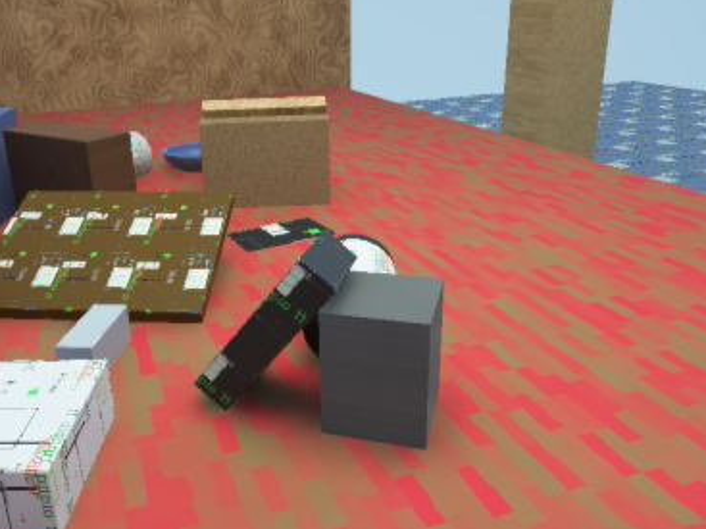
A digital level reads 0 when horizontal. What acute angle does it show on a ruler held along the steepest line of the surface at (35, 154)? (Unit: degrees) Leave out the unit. 90
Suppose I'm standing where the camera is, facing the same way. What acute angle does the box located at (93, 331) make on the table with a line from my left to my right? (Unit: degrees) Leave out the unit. 87
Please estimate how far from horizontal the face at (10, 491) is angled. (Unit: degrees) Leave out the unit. 90
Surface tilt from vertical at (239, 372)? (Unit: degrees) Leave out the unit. 0
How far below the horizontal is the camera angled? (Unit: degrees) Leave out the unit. 22
